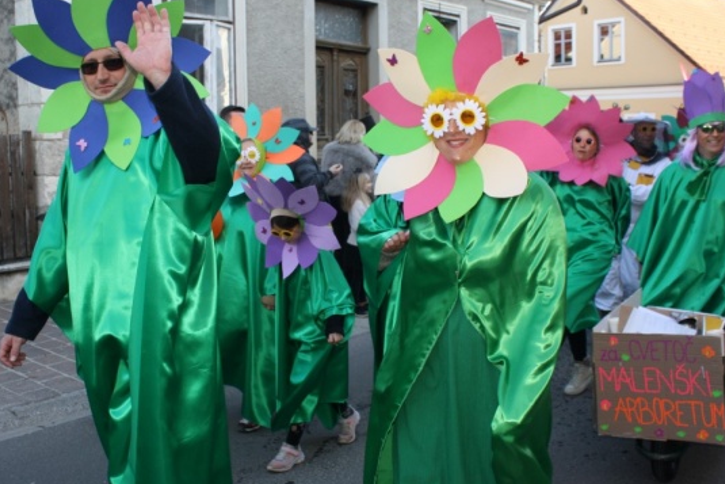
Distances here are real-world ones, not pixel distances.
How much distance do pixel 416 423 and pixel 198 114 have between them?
126 cm

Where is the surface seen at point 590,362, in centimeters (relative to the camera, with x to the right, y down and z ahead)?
(158, 84, 616)

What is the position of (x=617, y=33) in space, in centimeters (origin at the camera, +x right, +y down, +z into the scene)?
(902, -739, 3109)

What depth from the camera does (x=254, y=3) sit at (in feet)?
33.5

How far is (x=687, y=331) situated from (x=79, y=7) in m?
3.14

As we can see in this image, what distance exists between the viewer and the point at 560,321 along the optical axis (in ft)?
9.39

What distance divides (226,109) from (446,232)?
3.50 meters

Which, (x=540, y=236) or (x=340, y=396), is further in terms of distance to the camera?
(x=340, y=396)

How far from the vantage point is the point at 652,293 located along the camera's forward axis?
5115 mm

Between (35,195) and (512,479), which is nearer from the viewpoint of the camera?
(512,479)

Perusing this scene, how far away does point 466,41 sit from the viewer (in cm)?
303

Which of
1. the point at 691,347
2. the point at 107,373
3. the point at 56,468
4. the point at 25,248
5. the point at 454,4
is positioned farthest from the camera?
the point at 454,4

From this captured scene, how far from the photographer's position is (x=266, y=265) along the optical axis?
4.57m

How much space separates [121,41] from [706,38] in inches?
1281

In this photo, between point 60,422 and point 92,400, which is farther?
point 60,422

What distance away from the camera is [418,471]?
2.94 metres

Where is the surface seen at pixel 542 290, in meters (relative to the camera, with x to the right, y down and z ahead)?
(0.59, 0.16, 2.89)

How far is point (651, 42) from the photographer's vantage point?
30.1m

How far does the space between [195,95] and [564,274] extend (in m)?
1.32

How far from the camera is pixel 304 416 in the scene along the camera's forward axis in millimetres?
4494

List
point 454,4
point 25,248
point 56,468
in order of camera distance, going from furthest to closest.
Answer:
1. point 454,4
2. point 25,248
3. point 56,468

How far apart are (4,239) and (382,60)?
6.45 metres

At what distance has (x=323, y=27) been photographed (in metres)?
11.5
